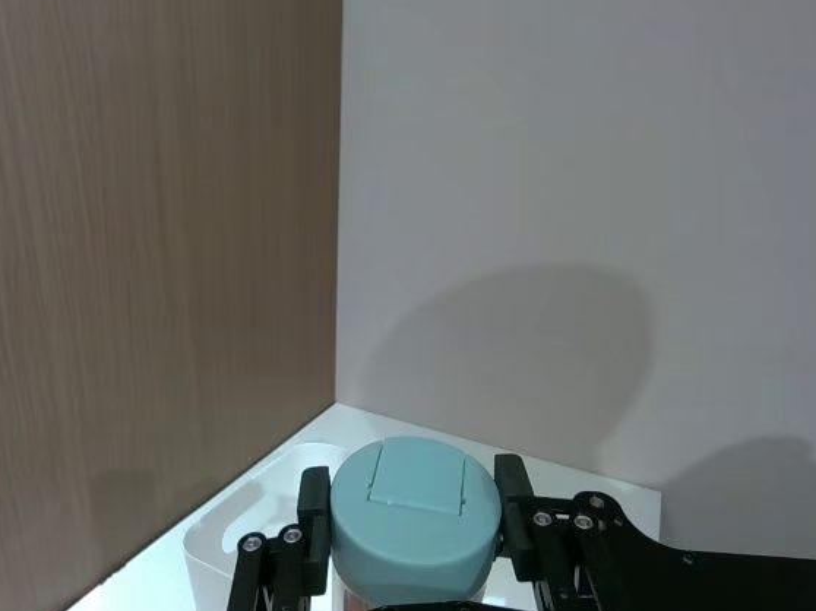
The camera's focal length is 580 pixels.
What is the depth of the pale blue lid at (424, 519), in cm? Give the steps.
Physical size ≈ 4.8 cm
Opposite edges: (333, 522), (501, 518)
Size in the image = √((501 - 333)² + (522 - 518)²) = 168 px
Depth = focal length · physical size / size in the image = 580 · 4.8 / 168 = 16.6 cm
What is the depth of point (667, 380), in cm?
69.2
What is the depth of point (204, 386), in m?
0.651
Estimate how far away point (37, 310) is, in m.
0.457
